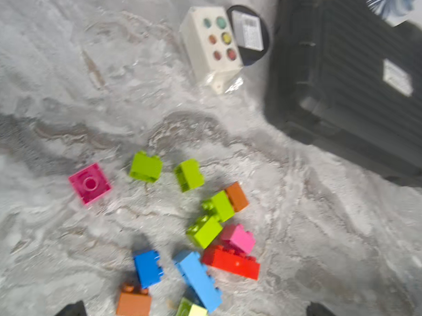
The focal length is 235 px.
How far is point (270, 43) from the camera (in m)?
0.400
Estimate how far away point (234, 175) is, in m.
0.336
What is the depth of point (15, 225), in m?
0.232
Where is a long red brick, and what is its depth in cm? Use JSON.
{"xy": [231, 262], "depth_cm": 27.8}
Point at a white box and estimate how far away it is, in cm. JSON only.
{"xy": [211, 45], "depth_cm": 30.8}
